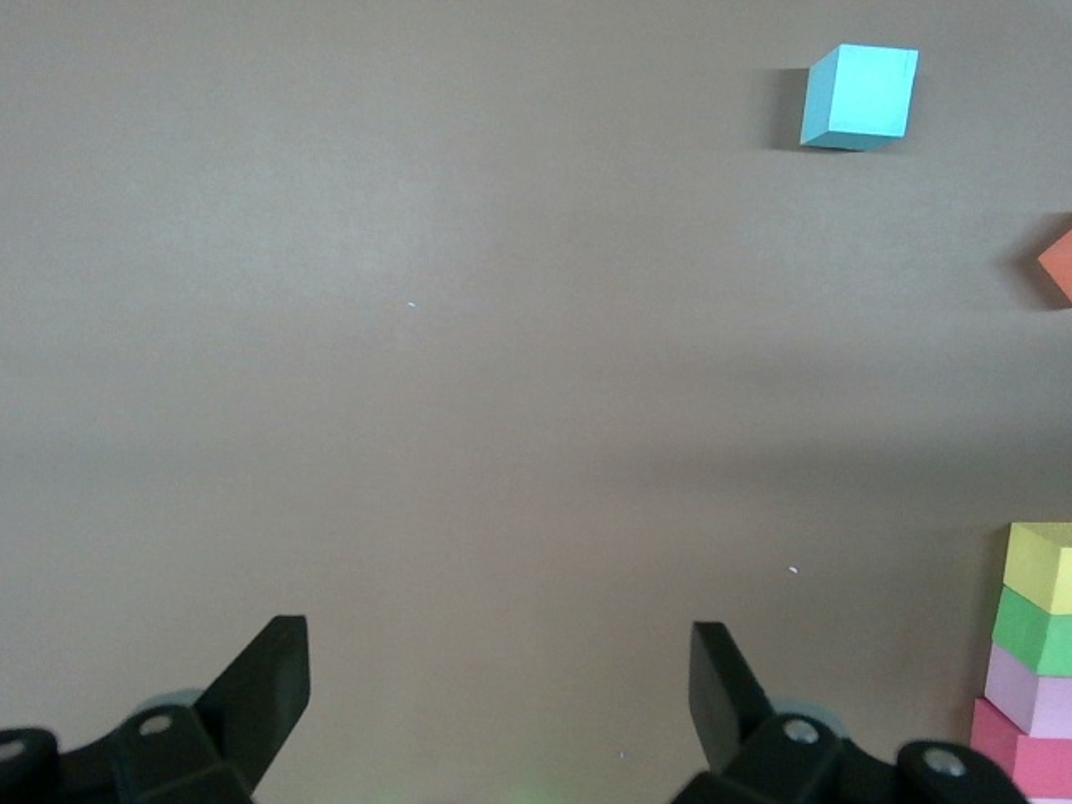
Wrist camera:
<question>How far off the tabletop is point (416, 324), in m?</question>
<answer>0.000 m</answer>
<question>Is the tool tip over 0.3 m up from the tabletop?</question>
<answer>yes</answer>
